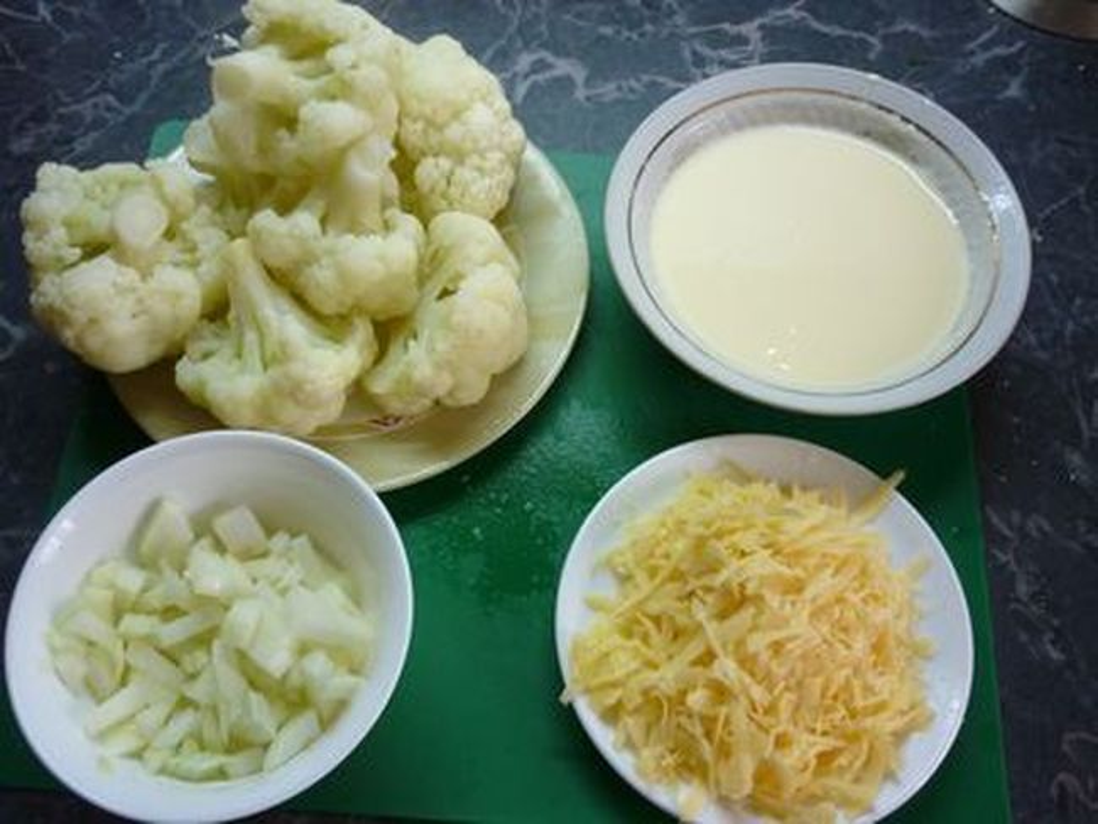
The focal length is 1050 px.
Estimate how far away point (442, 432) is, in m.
0.50
